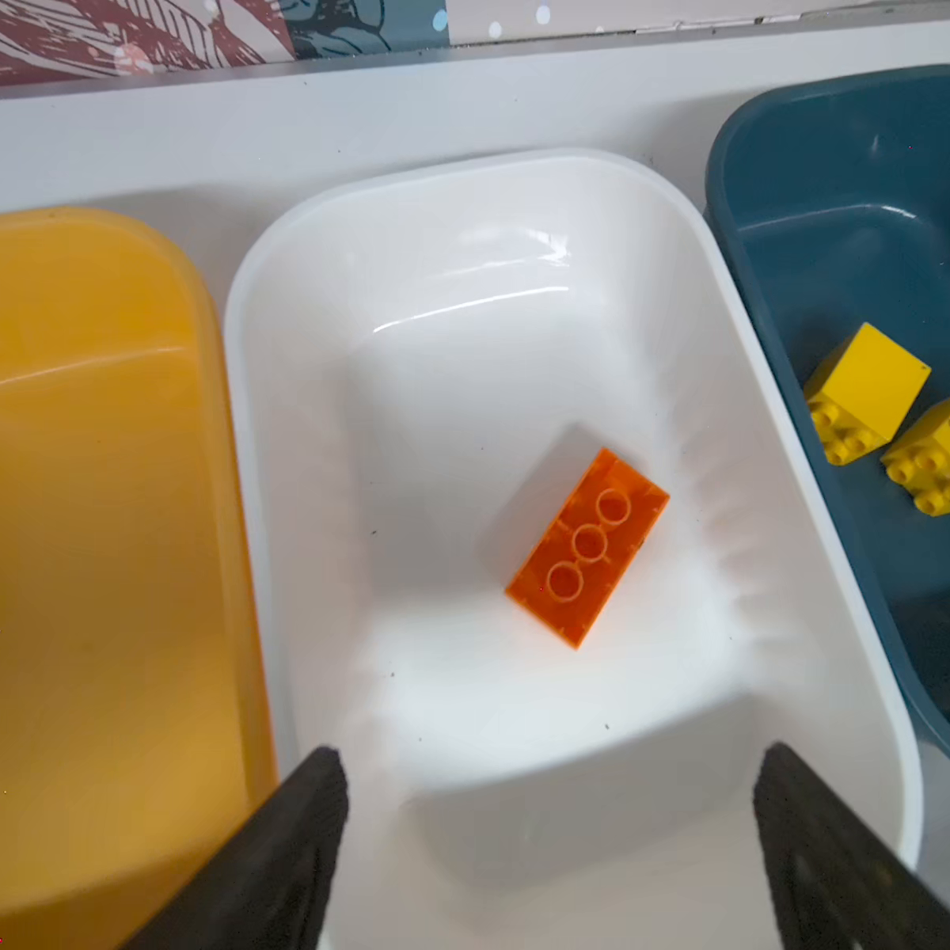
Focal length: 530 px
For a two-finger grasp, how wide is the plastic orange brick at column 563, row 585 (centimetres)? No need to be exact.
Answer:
roughly 3cm
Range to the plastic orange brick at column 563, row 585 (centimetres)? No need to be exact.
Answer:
It's about 19cm away.
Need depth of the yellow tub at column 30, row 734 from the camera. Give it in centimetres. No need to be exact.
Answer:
Somewhere near 18cm.
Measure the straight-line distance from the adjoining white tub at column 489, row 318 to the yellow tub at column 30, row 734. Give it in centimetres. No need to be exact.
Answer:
roughly 22cm
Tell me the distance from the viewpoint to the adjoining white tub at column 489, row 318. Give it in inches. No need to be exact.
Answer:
It's 9in away.
